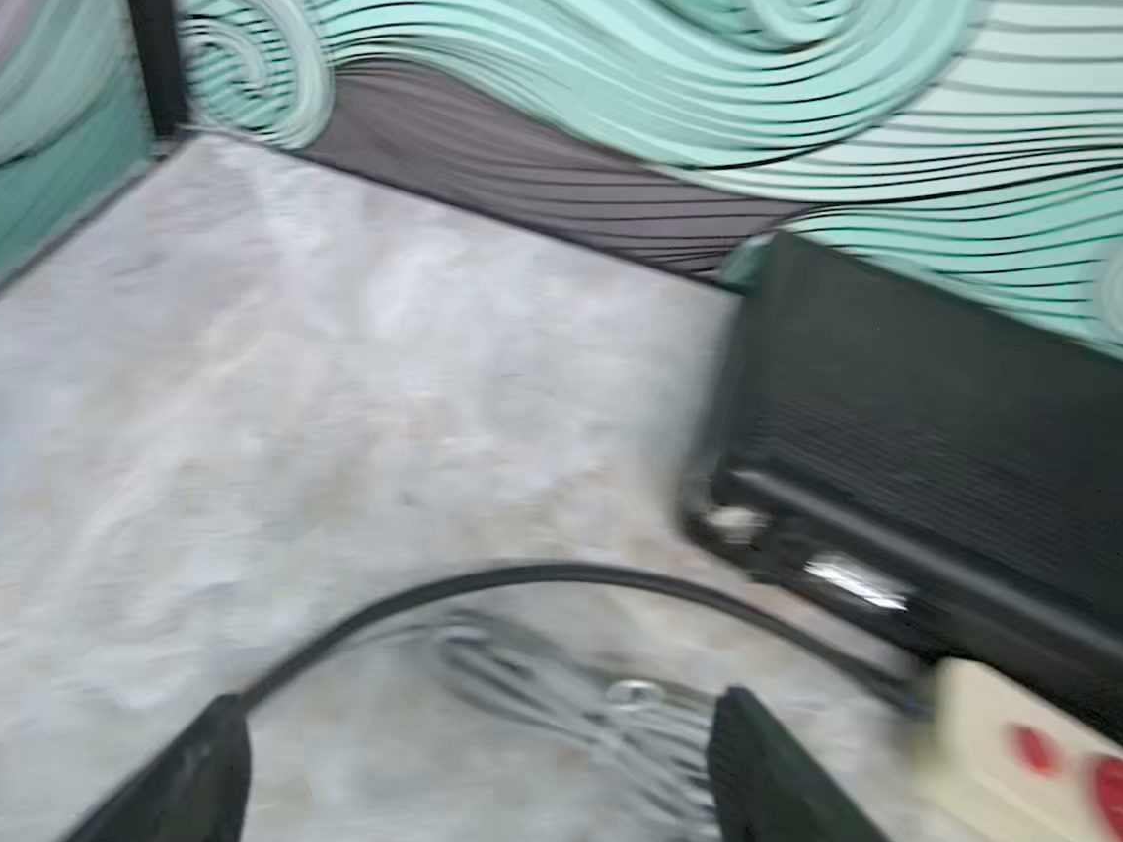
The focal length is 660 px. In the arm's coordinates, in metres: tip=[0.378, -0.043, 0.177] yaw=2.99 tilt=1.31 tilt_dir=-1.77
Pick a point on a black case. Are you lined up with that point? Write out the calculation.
Black case: at (1101, 533)
Going straight down, the gripper lands: below the image
Error right in the image ≈ 0.286 m
Error up in the image ≈ 0.117 m
Image right, in the arm's axes = (cos(yaw), sin(yaw)) = (cos(2.99), sin(2.99)) = (-0.989, 0.151)
Image up, in the arm's axes = (-sin(yaw), cos(yaw)) = (-0.151, -0.989)
Move = error right × image right + error up × image up = 0.286 × (-0.989, 0.151) + 0.117 × (-0.151, -0.989) = (-0.301, -0.073) m
New position = tip + move = (0.378, -0.043) + (-0.301, -0.073) = (0.077, -0.116) m
Distance to move = √((-0.301)² + (-0.073)²) = 0.310 m
Lined up (within 0.02 m)? 0.310 ≥ 0.02, so no
